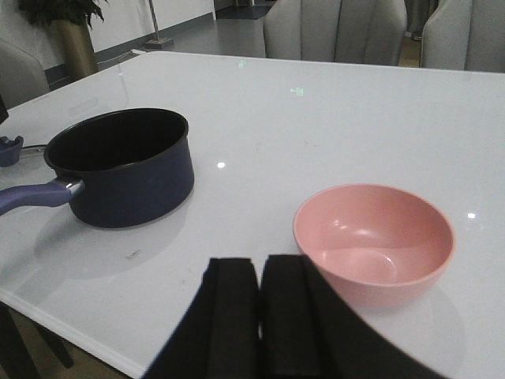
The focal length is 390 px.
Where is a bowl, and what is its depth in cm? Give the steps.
Position in the image: (377, 241)
Edges: (332, 187), (423, 292)
Apparent size = sqrt((423 - 332)^2 + (292 - 187)^2) = 139 px
True size ≈ 12.9 cm
Depth = focal length * true size / apparent size = 390 * 12.9 / 139 = 36.2 cm
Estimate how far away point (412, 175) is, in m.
0.514
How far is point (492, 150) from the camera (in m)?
0.558
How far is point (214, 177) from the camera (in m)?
0.541
